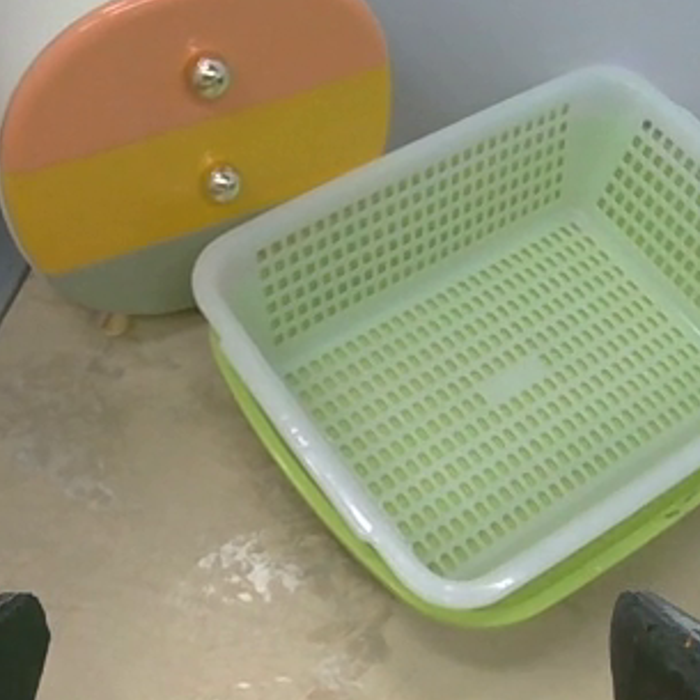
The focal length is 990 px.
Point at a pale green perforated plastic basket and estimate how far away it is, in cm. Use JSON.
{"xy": [540, 317], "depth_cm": 69.3}
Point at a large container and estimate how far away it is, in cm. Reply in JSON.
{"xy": [161, 35], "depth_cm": 46.8}
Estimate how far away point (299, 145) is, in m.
0.56
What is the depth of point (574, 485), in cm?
62.9
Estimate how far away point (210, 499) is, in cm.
61.3
